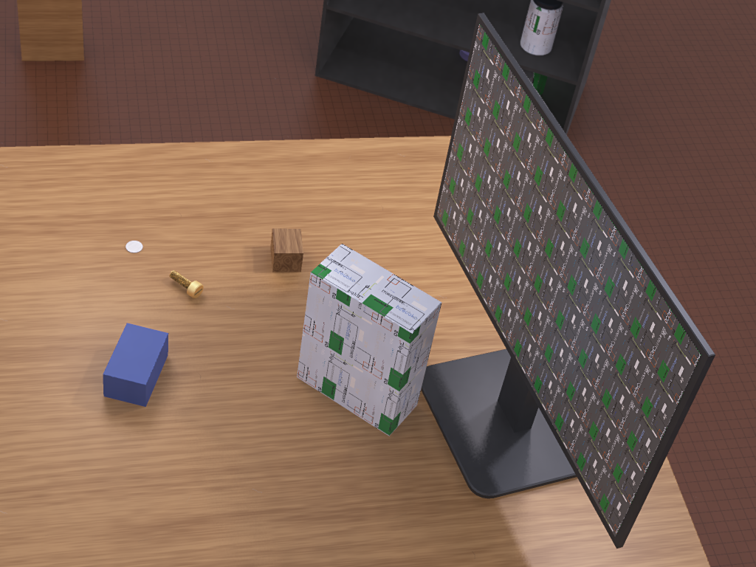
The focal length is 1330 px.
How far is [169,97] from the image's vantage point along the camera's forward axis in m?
3.29

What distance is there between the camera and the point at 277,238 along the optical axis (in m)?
1.91

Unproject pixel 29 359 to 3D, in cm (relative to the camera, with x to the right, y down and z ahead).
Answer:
(-45.8, 9.9, 175.1)

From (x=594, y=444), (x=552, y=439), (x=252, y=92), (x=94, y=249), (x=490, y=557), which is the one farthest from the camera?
(x=252, y=92)

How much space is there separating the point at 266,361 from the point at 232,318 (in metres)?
0.09

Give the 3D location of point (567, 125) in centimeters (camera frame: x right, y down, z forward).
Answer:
(46.5, -38.7, 327.2)

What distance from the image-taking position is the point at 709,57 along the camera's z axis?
369.6 cm

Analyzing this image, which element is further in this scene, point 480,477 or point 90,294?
point 90,294

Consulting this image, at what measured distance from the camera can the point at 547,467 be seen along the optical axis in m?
1.73

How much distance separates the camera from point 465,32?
3258 millimetres

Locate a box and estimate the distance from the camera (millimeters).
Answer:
(366,338), 1649 millimeters

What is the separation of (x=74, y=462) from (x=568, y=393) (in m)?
0.61

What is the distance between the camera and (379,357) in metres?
1.66

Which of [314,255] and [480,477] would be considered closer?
[480,477]

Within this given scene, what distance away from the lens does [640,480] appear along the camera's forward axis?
1442 millimetres

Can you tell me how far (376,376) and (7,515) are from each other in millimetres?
476

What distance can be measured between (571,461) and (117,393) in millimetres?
583

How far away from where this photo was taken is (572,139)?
3.38 m
